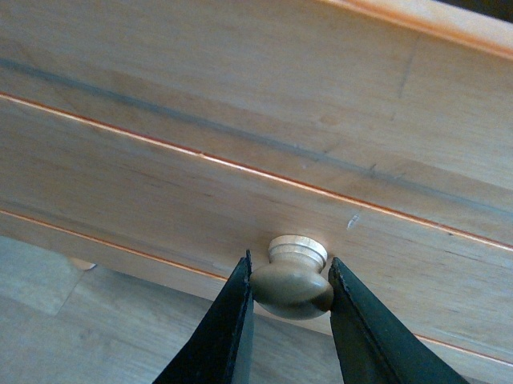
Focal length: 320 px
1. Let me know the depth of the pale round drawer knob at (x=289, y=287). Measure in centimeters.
Somewhere near 8.4 centimeters.
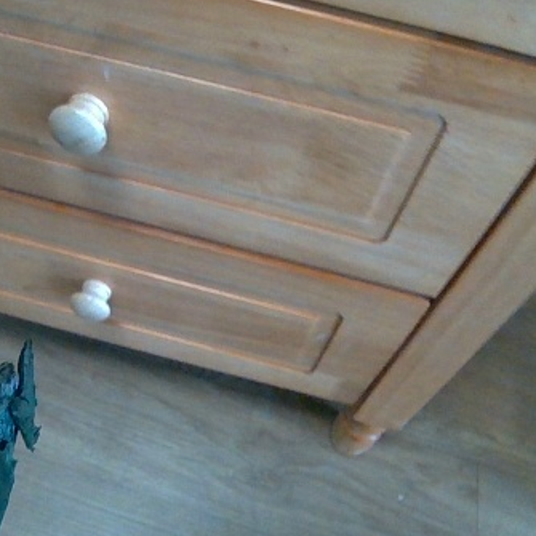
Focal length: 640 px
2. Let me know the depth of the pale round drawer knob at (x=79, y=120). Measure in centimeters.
Somewhere near 26.3 centimeters.
